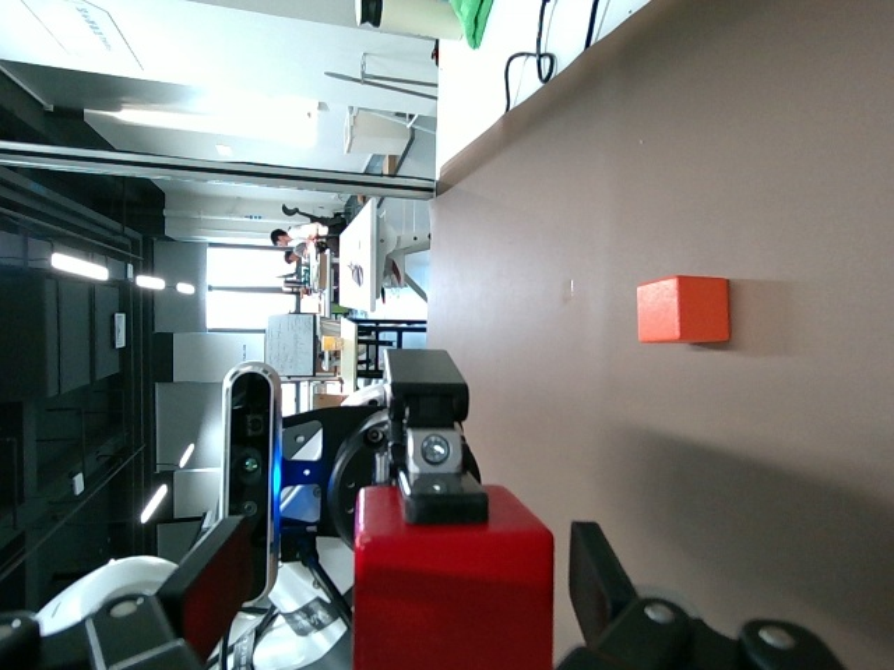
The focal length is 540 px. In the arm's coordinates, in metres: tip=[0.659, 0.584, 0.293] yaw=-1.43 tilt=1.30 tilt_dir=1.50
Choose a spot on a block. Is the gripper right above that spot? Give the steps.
Block: at (454, 585)
Where the gripper would land: (414, 533)
Offset right in the picture ≈ 0.013 m
Offset up in the picture ≈ -0.012 m
Picture right, in the arm's axes = (cos(yaw), sin(yaw)) = (cos(-1.43), sin(-1.43)) = (0.140, -0.990)
Picture up, in the arm's axes = (-sin(yaw), cos(yaw)) = (0.990, 0.140)
Move = offset right × picture right + offset up × picture up = 0.013 × (0.140, -0.990) + (-0.012) × (0.990, 0.140) = (-0.010, -0.015) m
New position = tip + move = (0.659, 0.584) + (-0.010, -0.015) = (0.649, 0.569) m
Distance to move = √((-0.010)² + (-0.015)²) = 0.018 m
Lined up (within 0.02 m)? 0.018 < 0.02, so yes
